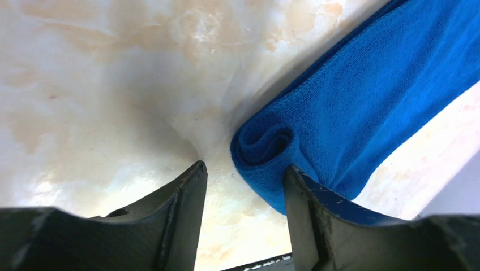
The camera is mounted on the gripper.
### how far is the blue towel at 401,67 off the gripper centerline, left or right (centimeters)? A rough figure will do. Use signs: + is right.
+12

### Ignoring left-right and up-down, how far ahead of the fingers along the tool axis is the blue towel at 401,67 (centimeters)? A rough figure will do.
7

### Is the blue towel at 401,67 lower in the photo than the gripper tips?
no

